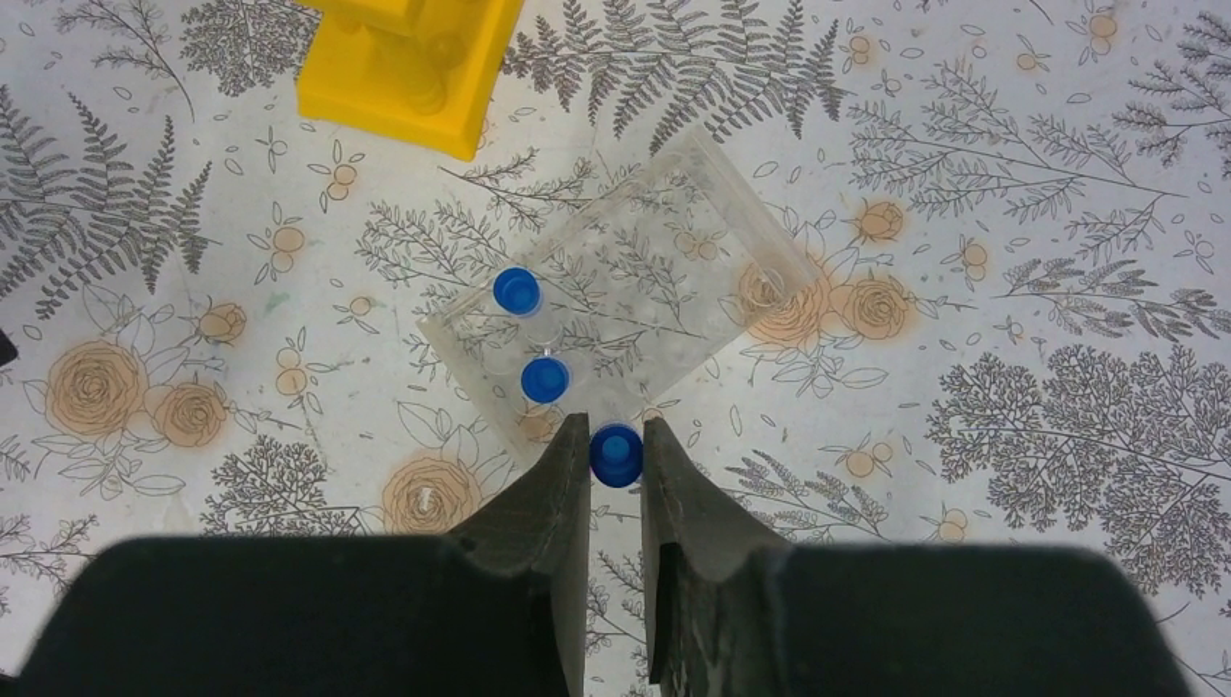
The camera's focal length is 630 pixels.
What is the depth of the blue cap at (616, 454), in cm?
13.0
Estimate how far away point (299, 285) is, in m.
0.265
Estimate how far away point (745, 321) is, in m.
0.268
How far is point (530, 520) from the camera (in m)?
0.084
